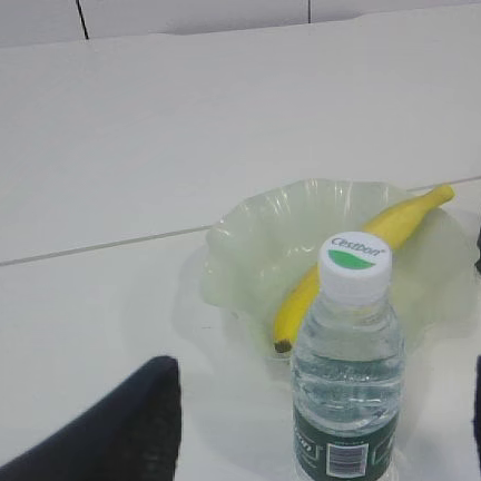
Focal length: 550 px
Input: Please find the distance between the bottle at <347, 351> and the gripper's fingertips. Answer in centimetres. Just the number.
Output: 13.3
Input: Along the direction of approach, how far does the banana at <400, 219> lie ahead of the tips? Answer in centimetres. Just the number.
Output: 33.4
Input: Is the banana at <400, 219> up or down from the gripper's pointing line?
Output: down
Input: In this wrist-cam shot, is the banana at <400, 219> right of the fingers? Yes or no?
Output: yes
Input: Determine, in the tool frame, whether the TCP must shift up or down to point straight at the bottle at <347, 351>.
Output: down
